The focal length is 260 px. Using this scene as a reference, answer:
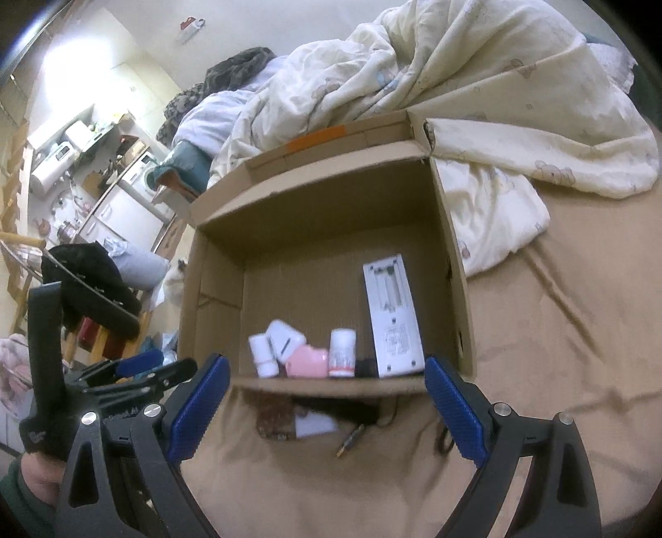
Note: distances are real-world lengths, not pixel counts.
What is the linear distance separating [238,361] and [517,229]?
379 millimetres

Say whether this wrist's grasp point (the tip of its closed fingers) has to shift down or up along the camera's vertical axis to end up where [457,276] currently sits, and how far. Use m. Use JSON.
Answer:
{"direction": "up", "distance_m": 0.044}

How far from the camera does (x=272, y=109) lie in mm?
378

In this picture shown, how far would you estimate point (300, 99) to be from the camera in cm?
34.6

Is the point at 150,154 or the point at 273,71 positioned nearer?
the point at 273,71

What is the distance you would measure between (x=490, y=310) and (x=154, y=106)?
149.35 inches

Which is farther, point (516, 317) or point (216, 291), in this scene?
point (216, 291)

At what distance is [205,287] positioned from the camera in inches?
11.45

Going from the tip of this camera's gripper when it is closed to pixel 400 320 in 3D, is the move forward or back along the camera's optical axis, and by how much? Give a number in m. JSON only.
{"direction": "forward", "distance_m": 0.104}

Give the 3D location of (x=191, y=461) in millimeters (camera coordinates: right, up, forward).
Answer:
(-203, -258, 271)

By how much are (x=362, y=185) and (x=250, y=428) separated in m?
0.301

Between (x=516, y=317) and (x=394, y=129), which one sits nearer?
(x=516, y=317)

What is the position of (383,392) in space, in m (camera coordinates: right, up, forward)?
(0.035, -0.068, 0.153)

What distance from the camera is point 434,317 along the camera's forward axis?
0.791ft

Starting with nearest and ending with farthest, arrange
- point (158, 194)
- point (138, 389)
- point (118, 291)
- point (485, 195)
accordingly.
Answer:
1. point (138, 389)
2. point (485, 195)
3. point (158, 194)
4. point (118, 291)

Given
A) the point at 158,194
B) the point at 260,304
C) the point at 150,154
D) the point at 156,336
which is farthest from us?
the point at 150,154

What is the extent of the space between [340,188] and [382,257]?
3.71 inches

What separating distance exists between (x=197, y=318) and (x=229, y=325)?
5.6 cm

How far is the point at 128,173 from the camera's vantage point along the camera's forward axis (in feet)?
6.210

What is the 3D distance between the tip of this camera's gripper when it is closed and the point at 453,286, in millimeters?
128

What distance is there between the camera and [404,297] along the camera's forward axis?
24.0 cm

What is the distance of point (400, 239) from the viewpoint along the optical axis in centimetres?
28.4

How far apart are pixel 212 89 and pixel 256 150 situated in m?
0.591

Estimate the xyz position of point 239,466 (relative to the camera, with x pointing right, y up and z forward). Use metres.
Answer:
(-0.110, -0.222, 0.243)

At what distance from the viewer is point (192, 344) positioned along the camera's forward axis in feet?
0.850

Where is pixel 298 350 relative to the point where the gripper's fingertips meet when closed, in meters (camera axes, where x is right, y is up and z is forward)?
(-0.035, -0.033, 0.143)

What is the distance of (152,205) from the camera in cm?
215.9
